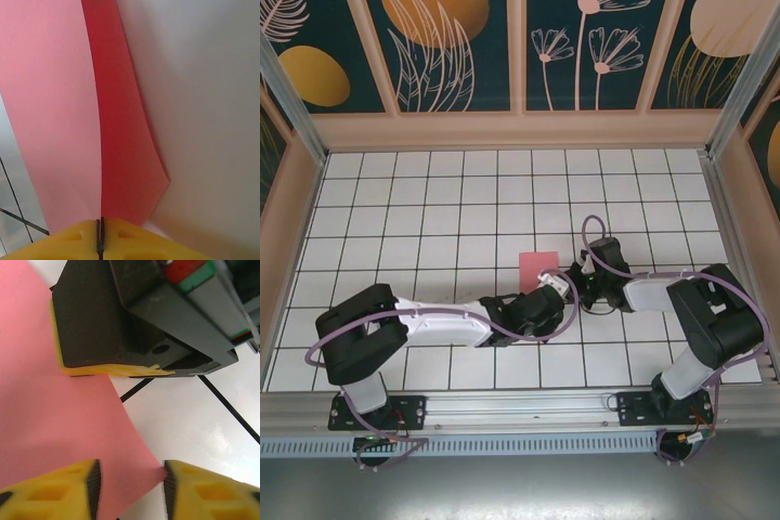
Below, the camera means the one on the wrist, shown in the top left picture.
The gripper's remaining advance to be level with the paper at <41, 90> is 1.8 in.
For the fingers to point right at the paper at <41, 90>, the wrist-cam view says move up.
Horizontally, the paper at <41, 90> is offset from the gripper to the left.
